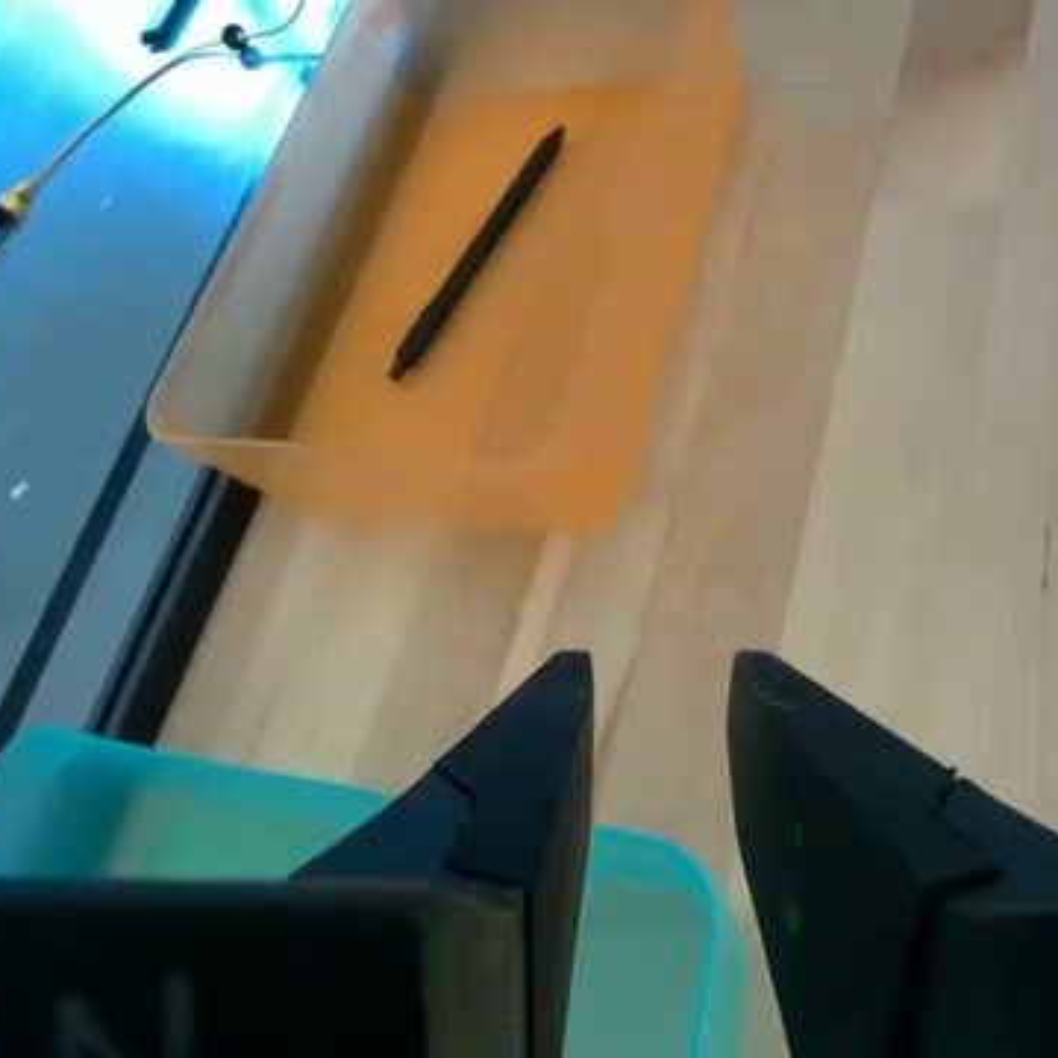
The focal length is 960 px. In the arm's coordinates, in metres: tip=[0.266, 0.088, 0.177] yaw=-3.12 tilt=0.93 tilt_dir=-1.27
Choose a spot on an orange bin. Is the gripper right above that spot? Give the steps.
Orange bin: at (280, 336)
Where the gripper would land: (858, 935)
Offset right in the picture ~ -0.217 m
Offset up in the picture ~ 0.261 m
Picture right, in the arm's axes = (cos(yaw), sin(yaw)) = (cos(-3.12), sin(-3.12)) = (-1.000, -0.022)
Picture up, in the arm's axes = (-sin(yaw), cos(yaw)) = (0.022, -1.000)
Move = offset right * picture right + offset up * picture up = -0.217 * (-1.000, -0.022) + 0.261 * (0.022, -1.000) = (0.223, -0.256) m
Target = tip + move = (0.266, 0.088) + (0.223, -0.256) = (0.489, -0.168) m
Length of the move = sqrt(0.223**2 + (-0.256)**2) = 0.340 m
Lined up (within 0.02 m)? 0.340 >= 0.02, so no
